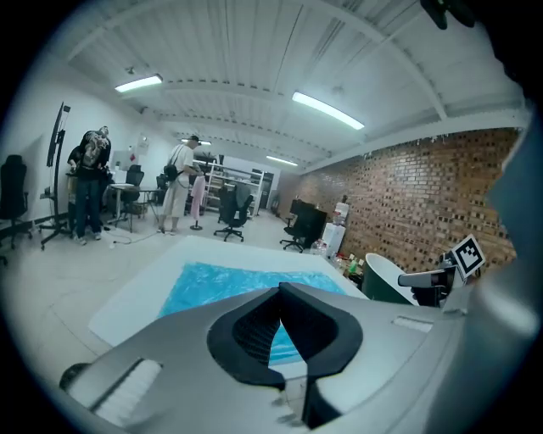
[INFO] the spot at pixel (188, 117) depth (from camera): 2658mm
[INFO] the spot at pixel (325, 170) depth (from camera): 3528mm
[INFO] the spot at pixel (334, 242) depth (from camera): 2282mm
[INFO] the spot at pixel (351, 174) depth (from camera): 2434mm
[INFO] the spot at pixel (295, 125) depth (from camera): 2581mm
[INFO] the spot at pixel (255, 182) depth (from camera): 4878mm
